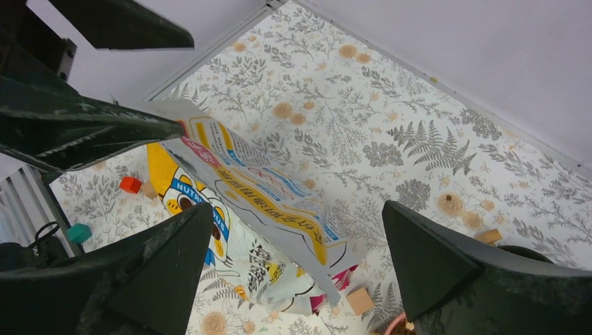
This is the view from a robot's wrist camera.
When the spot at <288, 153> and the spot at <461, 188> are compared by camera distance, the farther is the spot at <288, 153>.
In the real scene, the spot at <252, 78> and the spot at <562, 259> are separated by 0.64 metres, point to point.
Given the spot at <252, 78> and the spot at <179, 246>, the farther one from the lens is the spot at <252, 78>.
